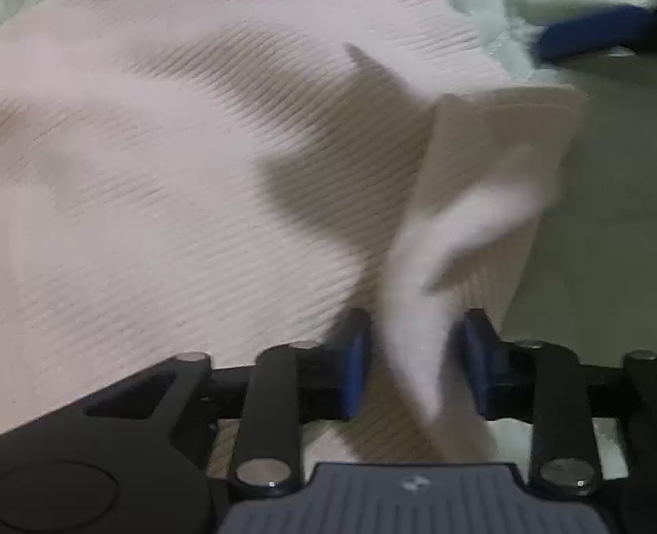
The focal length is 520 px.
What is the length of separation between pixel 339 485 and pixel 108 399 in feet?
0.154

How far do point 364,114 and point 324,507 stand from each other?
0.488 feet

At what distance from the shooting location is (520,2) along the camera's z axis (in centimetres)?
25.7

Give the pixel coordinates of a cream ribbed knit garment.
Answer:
(166, 133)

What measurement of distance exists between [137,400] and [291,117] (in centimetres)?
12.5

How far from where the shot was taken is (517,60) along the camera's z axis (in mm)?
249

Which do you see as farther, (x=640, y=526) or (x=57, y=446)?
(x=57, y=446)

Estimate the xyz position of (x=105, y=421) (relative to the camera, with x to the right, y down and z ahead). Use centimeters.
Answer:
(-3.6, 2.5, 7.5)

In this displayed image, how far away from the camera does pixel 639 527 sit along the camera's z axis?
46mm

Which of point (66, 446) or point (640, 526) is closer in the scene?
point (640, 526)

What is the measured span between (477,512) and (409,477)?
12 millimetres

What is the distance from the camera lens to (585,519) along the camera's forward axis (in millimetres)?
51

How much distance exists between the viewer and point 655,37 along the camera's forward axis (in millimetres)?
190

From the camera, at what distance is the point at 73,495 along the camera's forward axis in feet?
0.189

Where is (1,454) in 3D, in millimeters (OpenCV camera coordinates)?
(-50, 29, 63)

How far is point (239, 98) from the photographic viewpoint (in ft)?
0.630

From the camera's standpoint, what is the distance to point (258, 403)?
0.288 feet
